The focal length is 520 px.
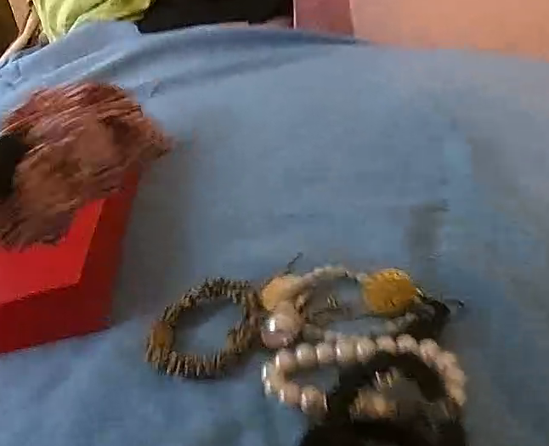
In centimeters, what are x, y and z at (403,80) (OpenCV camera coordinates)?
(11.8, -14.2, 48.3)

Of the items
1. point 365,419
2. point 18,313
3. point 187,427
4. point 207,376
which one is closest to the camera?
point 365,419

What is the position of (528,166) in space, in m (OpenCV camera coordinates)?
(0.167, -0.044, 0.322)

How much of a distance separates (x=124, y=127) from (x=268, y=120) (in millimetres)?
269

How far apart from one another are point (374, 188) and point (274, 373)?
158mm

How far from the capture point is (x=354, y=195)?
0.327 metres

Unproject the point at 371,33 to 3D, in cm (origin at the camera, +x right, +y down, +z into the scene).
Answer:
(11.2, -24.5, 62.7)

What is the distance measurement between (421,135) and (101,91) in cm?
25.2

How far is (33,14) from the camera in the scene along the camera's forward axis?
874 millimetres

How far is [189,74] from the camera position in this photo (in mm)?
586

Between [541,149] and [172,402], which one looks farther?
[541,149]

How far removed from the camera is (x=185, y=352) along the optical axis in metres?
0.246

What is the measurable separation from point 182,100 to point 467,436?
0.452 meters

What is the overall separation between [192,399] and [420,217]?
165mm

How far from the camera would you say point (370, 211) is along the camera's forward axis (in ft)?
1.014

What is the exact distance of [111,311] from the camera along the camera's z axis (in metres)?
0.287

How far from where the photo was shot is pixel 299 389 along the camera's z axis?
0.672 ft

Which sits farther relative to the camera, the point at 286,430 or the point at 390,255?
the point at 390,255

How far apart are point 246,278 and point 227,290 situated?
1.8cm

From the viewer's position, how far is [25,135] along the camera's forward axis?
0.563 feet

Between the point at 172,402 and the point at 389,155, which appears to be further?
the point at 389,155

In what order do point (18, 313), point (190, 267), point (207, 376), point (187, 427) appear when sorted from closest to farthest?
point (187, 427)
point (207, 376)
point (18, 313)
point (190, 267)

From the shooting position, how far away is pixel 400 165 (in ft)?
1.144
